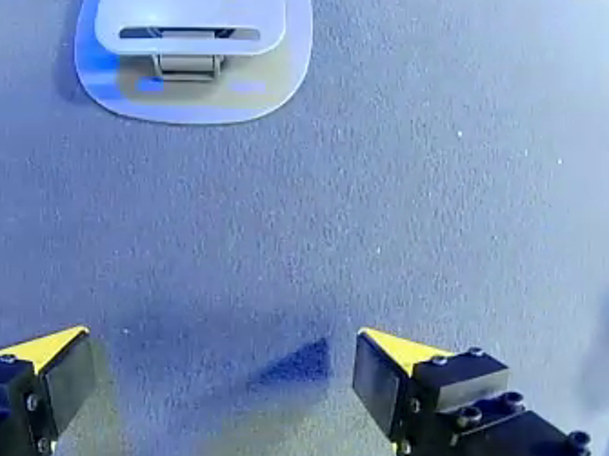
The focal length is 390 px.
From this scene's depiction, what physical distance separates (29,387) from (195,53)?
0.320ft

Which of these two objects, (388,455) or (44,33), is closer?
(44,33)

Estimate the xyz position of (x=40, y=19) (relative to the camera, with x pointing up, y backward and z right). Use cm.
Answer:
(7.7, -10.0, -9.3)

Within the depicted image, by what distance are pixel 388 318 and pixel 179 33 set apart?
11.4cm

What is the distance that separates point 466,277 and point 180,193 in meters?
0.11

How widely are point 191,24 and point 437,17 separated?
3.99 inches

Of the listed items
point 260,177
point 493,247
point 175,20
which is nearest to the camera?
point 175,20

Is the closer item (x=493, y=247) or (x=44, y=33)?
(x=44, y=33)

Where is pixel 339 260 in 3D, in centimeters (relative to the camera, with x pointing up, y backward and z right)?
(-1.1, -12.4, 1.1)

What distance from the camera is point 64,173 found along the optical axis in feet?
0.34

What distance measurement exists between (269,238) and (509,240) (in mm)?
98

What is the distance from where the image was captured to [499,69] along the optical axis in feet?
0.47

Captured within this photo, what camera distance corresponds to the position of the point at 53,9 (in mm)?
101

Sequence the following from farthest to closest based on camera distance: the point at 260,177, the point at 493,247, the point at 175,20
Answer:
1. the point at 493,247
2. the point at 260,177
3. the point at 175,20

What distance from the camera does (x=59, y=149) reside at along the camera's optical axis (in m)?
0.10

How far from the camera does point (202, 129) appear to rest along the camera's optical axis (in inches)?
4.51

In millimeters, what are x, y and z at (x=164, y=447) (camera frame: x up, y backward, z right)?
(-78, -111, -44)

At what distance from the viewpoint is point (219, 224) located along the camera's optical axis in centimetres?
11.6

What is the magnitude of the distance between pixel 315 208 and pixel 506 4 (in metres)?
0.14

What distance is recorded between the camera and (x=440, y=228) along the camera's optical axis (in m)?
0.13

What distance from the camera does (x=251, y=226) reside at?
0.387 feet

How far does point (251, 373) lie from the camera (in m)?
0.12
